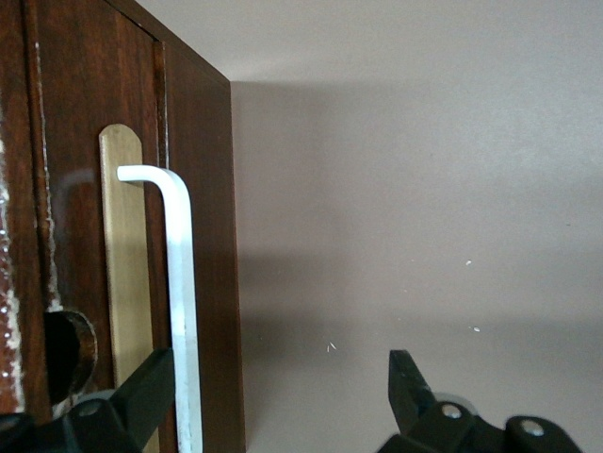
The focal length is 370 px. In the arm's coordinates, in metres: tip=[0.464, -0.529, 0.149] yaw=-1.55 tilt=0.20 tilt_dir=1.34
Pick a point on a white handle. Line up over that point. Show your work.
White handle: pixel (181, 302)
Spot straight below the gripper: (328, 295)
Error right in the picture ≈ -0.050 m
Error up in the picture ≈ 0.028 m
Picture right, in the arm's axes = (cos(yaw), sin(yaw)) = (cos(-1.55), sin(-1.55)) = (0.021, -1.000)
Picture up, in the arm's axes = (-sin(yaw), cos(yaw)) = (1.000, 0.021)
Move = error right × picture right + error up × picture up = -0.050 × (0.021, -1.000) + 0.028 × (1.000, 0.021) = (0.027, 0.051) m
New position = tip + move = (0.464, -0.529) + (0.027, 0.051) = (0.491, -0.478) m
Length of the move = √(0.027² + 0.051²) = 0.058 m
Lined up to begin with (within 0.02 m)? 0.058 ≥ 0.02, so no
